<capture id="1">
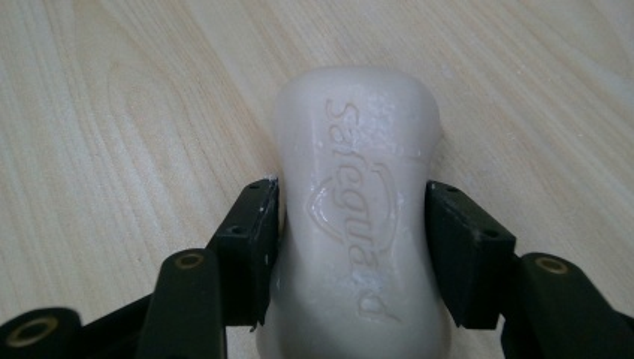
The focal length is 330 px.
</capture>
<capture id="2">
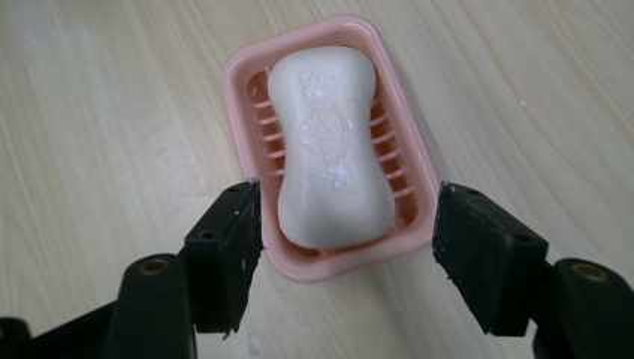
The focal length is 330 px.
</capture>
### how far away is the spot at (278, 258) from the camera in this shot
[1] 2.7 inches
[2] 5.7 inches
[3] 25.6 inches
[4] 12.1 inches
[2] 5.7 inches

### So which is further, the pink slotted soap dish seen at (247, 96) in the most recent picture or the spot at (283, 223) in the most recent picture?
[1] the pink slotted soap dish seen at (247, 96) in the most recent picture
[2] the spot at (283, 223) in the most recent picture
[1] the pink slotted soap dish seen at (247, 96) in the most recent picture

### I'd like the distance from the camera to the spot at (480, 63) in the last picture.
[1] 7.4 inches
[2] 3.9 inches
[1] 7.4 inches

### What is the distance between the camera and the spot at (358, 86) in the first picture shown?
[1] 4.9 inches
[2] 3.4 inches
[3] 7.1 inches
[2] 3.4 inches

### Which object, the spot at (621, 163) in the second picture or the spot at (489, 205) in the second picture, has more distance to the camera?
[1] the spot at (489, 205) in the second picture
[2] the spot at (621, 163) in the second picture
[2] the spot at (621, 163) in the second picture

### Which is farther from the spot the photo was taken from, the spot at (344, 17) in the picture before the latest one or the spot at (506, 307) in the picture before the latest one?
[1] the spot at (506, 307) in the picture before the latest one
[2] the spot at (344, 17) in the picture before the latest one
[2] the spot at (344, 17) in the picture before the latest one

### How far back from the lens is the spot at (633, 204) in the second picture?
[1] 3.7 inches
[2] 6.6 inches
[2] 6.6 inches

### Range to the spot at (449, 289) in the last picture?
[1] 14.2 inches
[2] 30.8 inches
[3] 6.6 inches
[3] 6.6 inches

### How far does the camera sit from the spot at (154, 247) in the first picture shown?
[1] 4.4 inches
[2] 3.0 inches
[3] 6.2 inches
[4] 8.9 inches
[1] 4.4 inches

